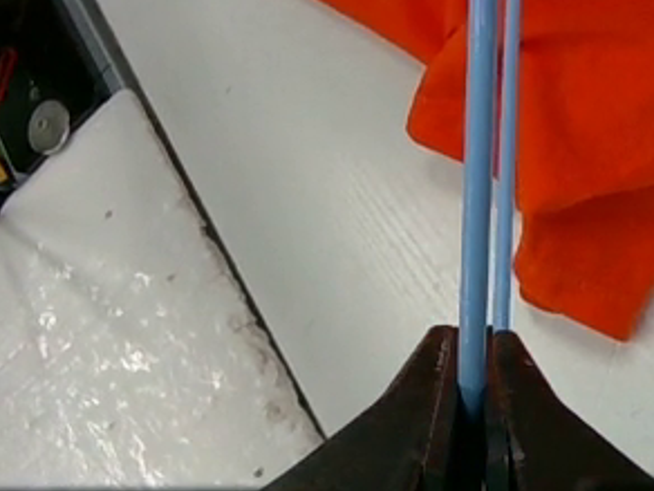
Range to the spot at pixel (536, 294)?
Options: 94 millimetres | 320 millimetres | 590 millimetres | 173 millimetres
320 millimetres

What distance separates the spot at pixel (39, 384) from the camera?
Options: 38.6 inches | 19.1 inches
19.1 inches

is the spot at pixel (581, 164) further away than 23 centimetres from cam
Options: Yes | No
Yes

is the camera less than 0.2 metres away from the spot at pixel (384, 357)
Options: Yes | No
No

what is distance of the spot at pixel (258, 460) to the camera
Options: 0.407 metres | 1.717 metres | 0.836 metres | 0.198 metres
0.407 metres

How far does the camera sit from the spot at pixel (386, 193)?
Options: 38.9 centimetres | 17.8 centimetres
38.9 centimetres

